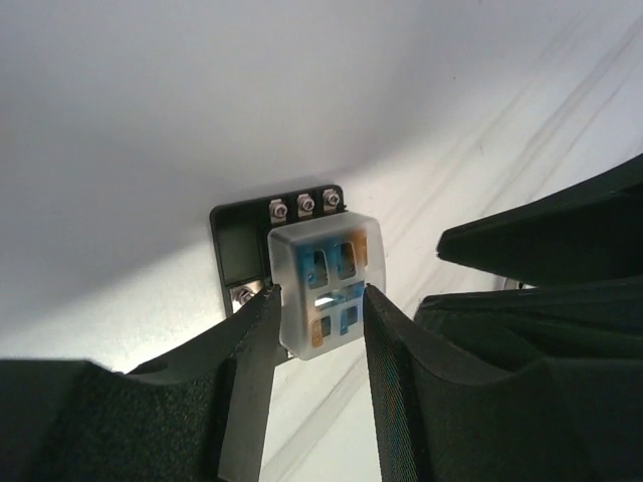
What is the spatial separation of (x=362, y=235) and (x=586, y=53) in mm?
307

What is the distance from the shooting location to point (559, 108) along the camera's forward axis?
0.325m

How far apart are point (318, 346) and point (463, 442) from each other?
12.7cm

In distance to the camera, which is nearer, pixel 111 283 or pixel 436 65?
pixel 111 283

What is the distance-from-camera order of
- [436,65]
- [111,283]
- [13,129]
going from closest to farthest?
[13,129]
[111,283]
[436,65]

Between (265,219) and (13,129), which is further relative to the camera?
(265,219)

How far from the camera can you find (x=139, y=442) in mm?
46

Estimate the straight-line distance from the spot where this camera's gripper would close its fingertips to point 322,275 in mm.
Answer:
21

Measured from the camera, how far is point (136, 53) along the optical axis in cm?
14.2

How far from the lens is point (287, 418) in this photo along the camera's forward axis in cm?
21.7

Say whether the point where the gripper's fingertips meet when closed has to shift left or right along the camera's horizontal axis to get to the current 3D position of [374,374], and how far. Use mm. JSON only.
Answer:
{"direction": "right", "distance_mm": 22}

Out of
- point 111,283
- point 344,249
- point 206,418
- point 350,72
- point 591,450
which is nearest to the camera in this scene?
point 591,450

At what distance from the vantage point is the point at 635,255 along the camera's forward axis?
136mm

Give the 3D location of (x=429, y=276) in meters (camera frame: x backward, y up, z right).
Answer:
(-0.266, -0.023, 0.073)

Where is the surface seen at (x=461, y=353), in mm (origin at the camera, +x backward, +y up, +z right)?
(-84, -24, 30)

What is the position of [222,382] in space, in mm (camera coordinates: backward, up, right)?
(-70, -25, -18)

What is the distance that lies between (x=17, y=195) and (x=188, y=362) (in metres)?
0.100

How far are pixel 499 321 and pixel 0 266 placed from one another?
167mm

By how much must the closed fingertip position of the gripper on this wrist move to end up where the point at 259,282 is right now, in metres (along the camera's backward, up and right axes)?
(-0.036, -0.001, -0.023)

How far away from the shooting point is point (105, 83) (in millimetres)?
139

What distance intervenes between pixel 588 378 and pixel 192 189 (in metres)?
0.155

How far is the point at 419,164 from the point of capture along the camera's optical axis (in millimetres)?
240

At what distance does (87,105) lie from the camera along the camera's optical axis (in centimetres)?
13.7

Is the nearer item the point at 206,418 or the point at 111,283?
the point at 206,418

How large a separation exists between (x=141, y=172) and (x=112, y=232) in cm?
2.6

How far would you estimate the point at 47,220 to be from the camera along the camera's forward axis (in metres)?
0.137

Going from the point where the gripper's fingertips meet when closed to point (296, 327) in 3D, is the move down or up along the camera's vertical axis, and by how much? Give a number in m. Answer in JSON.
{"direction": "down", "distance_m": 0.019}
